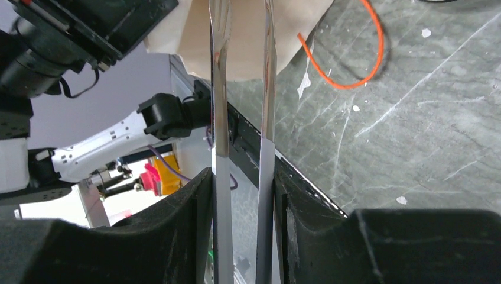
**Before grasping the bag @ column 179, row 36, should you move the gripper right?
Options: Yes | No**
No

**How far in front of the tool tip does the bag sit along the gripper's axis, ignoring sideways offset?
Options: 7.5 inches | 4.0 inches | 2.1 inches**
7.5 inches

